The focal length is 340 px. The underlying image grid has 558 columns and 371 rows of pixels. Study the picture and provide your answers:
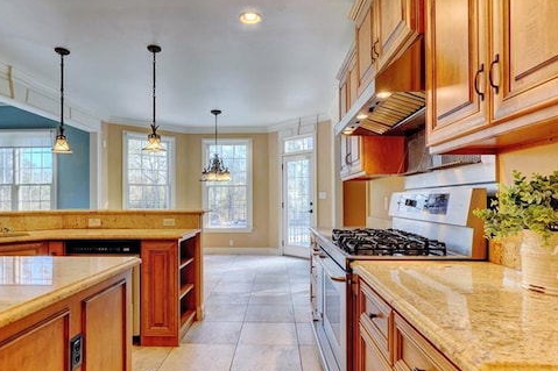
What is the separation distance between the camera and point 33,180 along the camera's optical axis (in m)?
5.77

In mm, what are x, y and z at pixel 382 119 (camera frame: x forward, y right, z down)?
(2204, 654, -418)

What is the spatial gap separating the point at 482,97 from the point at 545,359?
783 millimetres

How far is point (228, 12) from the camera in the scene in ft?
9.12

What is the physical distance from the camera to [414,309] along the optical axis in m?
0.88

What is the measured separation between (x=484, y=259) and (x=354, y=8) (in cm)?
168

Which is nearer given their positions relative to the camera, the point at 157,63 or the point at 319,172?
the point at 157,63

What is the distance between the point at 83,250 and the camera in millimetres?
2706

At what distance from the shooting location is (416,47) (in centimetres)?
156

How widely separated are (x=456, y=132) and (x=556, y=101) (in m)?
0.41

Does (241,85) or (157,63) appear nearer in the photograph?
(157,63)

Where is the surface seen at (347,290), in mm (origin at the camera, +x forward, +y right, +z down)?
(1590, 319, 493)

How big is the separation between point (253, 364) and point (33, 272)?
5.47 feet

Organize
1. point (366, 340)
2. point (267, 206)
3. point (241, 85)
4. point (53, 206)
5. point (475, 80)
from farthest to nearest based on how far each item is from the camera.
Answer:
point (267, 206) > point (53, 206) > point (241, 85) > point (366, 340) > point (475, 80)

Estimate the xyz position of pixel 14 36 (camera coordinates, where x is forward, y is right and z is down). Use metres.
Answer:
(3.12, -2.46, -1.38)

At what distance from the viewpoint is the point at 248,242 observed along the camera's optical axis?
7251 mm

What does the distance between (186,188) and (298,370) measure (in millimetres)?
5465

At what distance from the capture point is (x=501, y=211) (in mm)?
1128

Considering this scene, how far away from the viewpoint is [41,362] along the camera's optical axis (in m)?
1.00

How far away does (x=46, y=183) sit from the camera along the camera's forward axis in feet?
18.9

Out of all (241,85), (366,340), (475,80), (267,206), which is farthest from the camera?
(267,206)

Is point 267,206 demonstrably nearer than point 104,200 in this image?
No

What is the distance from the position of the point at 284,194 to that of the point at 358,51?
484 centimetres
